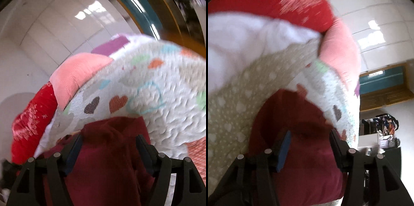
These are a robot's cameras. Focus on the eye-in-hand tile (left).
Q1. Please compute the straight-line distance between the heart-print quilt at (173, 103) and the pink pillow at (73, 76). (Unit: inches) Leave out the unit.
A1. 18.6

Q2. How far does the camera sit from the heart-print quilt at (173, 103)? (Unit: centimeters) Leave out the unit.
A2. 15.1

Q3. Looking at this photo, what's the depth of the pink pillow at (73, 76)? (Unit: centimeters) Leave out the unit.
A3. 49.2

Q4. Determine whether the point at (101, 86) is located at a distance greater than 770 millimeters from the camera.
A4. No.

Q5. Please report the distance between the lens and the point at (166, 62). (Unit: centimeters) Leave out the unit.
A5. 22.3

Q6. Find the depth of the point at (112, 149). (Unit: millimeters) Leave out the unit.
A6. 163

